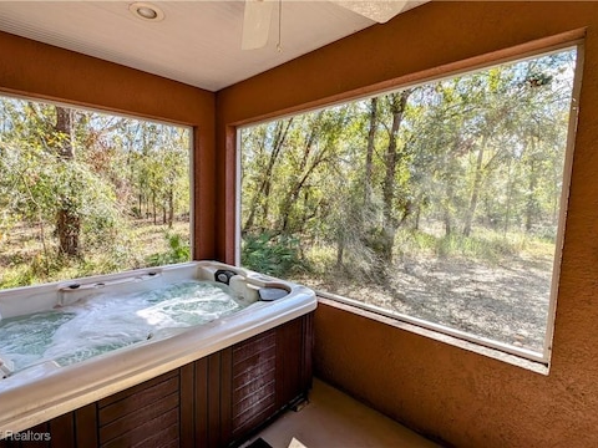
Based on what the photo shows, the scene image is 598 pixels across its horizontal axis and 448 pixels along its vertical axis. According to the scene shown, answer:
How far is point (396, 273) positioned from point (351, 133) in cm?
123

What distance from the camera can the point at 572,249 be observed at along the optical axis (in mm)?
1387

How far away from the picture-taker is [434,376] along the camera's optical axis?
1738mm

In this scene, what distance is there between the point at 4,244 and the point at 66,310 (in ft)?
5.08

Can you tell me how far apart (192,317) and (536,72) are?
8.06 ft

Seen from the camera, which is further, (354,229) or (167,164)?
(167,164)

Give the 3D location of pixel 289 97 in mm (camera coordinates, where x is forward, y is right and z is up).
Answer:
(2306, -97, 1014)

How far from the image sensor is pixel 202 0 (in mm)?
1521

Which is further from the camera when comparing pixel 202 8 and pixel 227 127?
pixel 227 127

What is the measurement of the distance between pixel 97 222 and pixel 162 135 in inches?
52.0

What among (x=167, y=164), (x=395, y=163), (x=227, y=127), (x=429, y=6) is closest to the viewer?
(x=429, y=6)

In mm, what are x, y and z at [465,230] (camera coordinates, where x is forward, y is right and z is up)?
(1878, 981, -42)

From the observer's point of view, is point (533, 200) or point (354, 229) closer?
point (533, 200)

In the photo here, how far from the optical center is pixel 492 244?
176 cm

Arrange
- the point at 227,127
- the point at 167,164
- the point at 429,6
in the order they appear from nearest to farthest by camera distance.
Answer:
the point at 429,6, the point at 227,127, the point at 167,164

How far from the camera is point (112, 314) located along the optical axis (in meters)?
1.91

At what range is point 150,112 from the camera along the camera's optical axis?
2.43 meters

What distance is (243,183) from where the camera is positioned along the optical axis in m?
3.06

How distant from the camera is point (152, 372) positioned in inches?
44.3

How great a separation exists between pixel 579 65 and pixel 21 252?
14.6 ft

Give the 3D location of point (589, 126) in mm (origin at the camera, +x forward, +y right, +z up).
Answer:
(1334, 1166, 399)

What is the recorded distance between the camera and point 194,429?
1296 mm

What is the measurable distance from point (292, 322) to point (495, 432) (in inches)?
44.7
